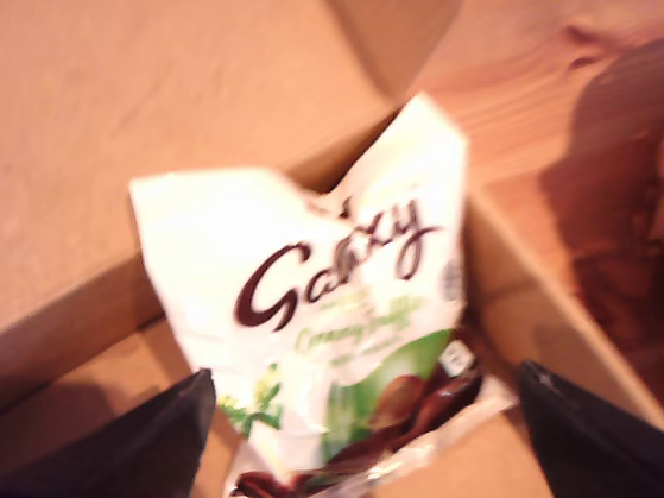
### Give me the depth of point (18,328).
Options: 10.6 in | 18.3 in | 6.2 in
6.2 in

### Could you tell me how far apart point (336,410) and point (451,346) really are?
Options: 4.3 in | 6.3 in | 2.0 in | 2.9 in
2.0 in

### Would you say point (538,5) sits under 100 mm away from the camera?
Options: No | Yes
No

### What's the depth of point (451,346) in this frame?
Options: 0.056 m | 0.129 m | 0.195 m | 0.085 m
0.195 m

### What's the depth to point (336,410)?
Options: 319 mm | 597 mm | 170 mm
170 mm

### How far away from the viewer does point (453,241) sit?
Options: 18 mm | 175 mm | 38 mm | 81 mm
175 mm

